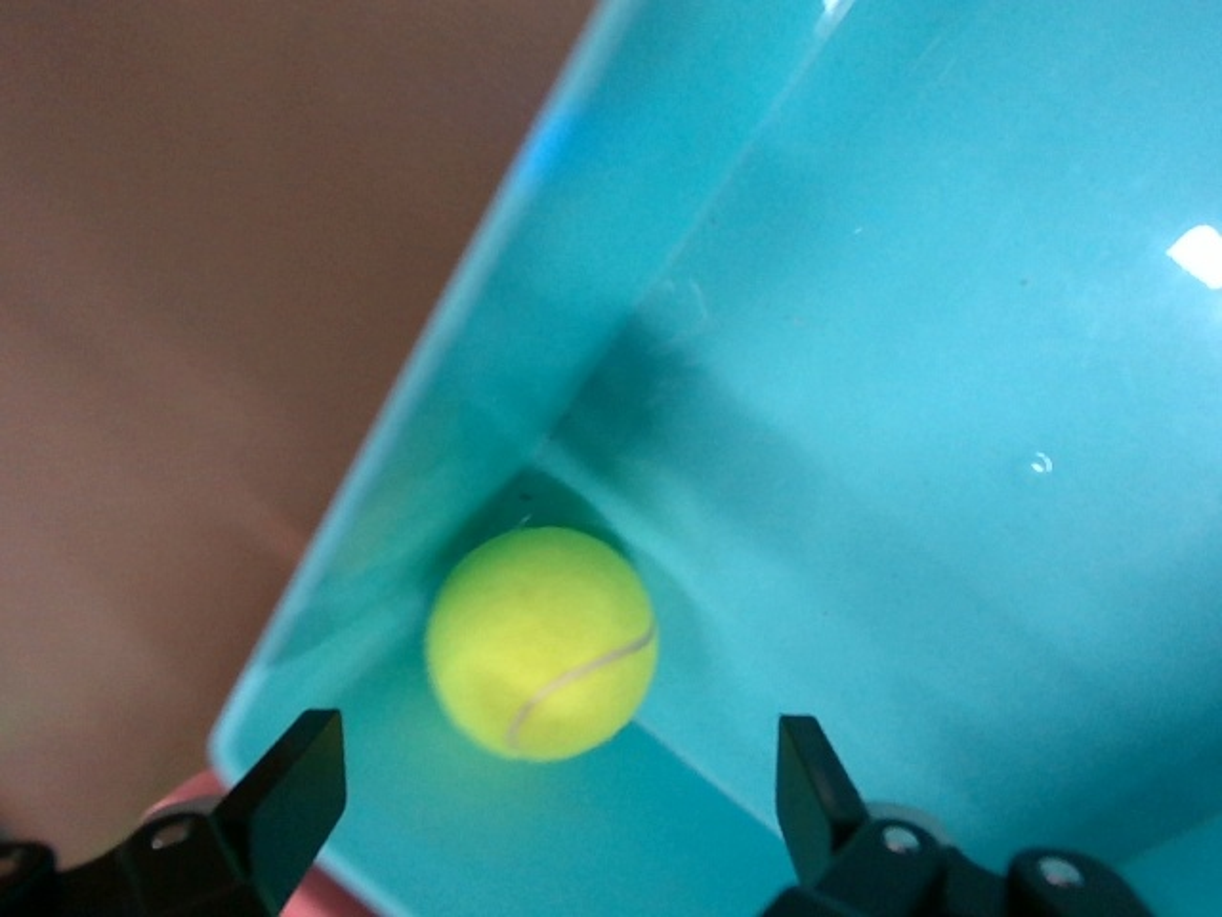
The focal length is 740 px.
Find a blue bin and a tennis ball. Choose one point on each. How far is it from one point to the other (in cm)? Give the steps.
Blue bin: pixel (825, 314), depth ≈ 22.2 cm
Tennis ball: pixel (541, 635), depth ≈ 21.1 cm
Difference across the image ≈ 12.6 cm
Depth difference = 22.2 - 21.1 = 1.1 cm
Total distance = √(difference across the image² + depth difference²) = √(12.6² + 1.1²) = 12.6 cm
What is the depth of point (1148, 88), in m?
0.180
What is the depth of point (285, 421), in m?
0.301
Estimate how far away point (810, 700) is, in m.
0.266
